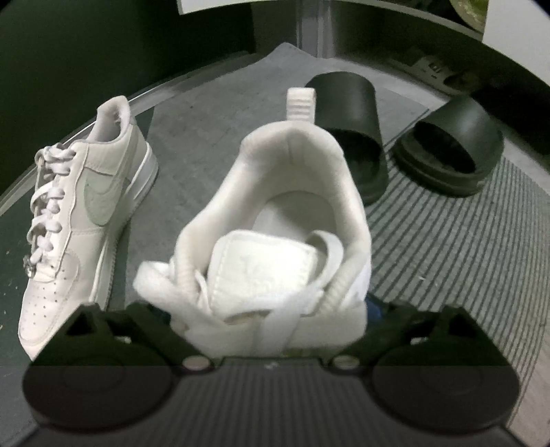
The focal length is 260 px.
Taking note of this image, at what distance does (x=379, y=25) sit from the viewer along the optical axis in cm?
56.8

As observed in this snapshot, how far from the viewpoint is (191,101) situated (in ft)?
1.348

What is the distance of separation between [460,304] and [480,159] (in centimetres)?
19.4

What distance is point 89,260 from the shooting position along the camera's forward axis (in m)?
0.179

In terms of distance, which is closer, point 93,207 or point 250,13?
point 93,207

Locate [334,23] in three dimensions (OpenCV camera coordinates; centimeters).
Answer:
(15.8, -52.9, 49.2)

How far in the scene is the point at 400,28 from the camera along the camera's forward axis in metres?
0.525

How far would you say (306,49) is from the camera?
20.44 inches

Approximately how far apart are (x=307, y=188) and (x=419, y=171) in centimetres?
20.6

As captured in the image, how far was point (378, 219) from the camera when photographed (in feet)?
0.780

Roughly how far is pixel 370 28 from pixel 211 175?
711 millimetres

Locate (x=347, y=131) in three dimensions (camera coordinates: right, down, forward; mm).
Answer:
(78, -101, 250)

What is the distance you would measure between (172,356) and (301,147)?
101 mm

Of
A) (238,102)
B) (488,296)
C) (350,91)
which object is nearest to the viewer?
(488,296)

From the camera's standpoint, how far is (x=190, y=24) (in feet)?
1.468

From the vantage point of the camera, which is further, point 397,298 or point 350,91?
point 350,91

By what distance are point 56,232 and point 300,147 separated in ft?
0.681

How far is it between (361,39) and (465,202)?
2.029ft

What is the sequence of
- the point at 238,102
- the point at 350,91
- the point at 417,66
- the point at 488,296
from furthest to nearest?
the point at 417,66, the point at 238,102, the point at 350,91, the point at 488,296

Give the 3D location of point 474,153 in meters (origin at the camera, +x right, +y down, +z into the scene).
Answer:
(0.252, -0.093, 0.236)

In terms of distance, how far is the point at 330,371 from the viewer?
0.060 m

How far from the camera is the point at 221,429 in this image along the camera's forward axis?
0.042 m
